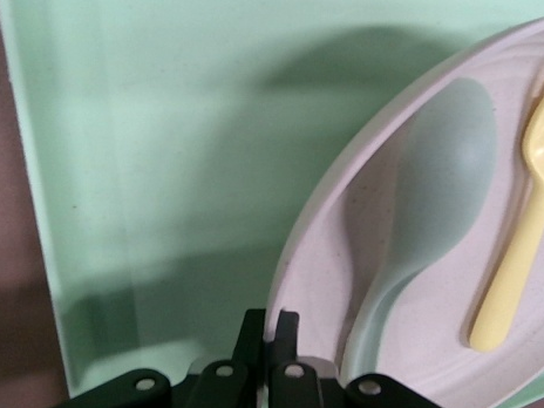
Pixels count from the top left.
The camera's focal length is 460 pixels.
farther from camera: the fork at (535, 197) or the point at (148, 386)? The fork at (535, 197).
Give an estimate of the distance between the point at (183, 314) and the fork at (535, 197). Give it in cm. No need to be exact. 15 cm.
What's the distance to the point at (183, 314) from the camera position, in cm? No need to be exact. 18 cm.
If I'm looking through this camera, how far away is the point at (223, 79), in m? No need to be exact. 0.15 m.
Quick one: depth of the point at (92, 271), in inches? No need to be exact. 6 in.
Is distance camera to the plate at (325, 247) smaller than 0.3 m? Yep.
